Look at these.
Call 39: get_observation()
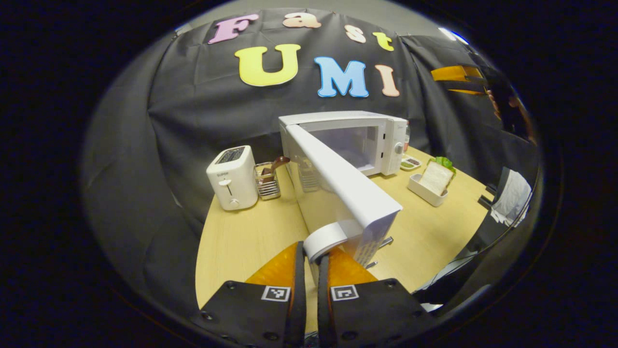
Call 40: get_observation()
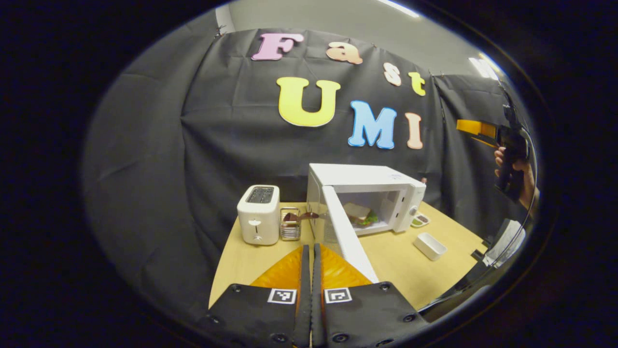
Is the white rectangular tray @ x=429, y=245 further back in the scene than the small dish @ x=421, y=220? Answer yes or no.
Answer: no
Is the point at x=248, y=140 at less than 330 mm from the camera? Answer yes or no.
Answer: no
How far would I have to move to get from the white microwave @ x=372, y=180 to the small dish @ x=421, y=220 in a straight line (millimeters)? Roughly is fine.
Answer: 509 mm
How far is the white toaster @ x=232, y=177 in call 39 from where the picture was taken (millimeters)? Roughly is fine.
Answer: 416 mm
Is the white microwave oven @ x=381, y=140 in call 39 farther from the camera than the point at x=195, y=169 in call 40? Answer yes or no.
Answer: no
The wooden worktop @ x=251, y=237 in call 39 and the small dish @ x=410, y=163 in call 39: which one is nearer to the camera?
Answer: the wooden worktop
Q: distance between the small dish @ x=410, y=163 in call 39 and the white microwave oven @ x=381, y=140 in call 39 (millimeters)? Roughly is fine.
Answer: 305 mm
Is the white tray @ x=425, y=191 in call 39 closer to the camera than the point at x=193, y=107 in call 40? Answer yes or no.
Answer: yes
